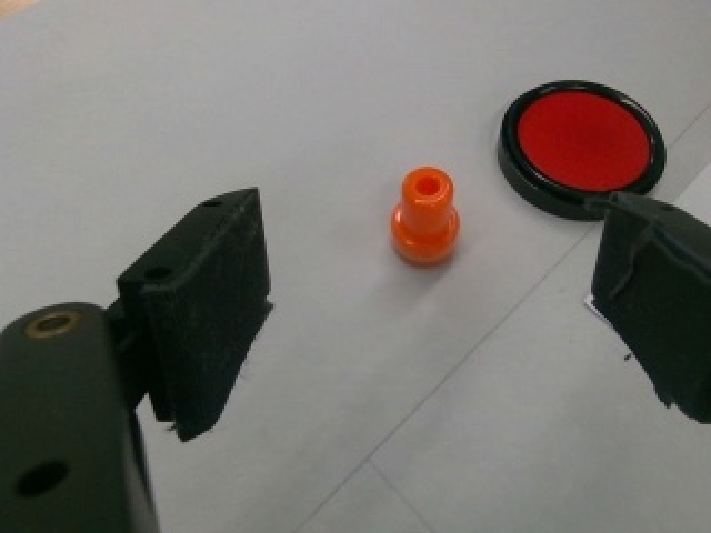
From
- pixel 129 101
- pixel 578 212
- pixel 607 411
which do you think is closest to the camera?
pixel 607 411

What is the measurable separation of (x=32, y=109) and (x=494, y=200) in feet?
0.71

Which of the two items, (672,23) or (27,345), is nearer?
(27,345)

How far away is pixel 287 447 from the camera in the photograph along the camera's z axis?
0.521ft

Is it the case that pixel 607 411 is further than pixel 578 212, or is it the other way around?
pixel 578 212

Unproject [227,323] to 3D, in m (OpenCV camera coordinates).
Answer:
(-0.024, 0.011, 0.093)

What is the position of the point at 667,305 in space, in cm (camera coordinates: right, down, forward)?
(5.7, 0.7, 8.2)

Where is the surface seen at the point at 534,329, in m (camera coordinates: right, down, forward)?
(0.065, 0.023, 0.171)

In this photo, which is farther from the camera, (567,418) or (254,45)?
(254,45)

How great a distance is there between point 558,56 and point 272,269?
17.9cm

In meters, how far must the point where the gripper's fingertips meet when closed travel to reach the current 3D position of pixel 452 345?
0.07

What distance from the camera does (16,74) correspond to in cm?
25.0

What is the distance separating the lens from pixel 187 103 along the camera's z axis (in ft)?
0.77

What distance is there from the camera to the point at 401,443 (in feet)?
0.51

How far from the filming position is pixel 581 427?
154mm

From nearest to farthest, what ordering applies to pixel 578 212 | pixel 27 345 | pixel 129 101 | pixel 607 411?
pixel 27 345 → pixel 607 411 → pixel 578 212 → pixel 129 101

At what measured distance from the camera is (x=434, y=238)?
0.17m

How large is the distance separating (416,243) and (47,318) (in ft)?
0.40

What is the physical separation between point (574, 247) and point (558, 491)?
0.09m

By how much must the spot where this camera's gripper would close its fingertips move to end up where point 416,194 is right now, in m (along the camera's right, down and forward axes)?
(0.006, -0.019, 0.053)

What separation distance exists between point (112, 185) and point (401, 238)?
0.13 m

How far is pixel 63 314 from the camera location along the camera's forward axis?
7.7cm

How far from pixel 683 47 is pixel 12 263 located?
0.32 metres

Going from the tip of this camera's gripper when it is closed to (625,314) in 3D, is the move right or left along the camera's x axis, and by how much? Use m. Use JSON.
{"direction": "right", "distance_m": 0.042}

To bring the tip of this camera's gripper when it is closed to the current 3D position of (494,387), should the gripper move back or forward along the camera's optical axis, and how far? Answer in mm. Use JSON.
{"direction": "forward", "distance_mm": 55}

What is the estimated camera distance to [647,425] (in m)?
0.15

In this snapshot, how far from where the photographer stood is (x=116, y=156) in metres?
0.22
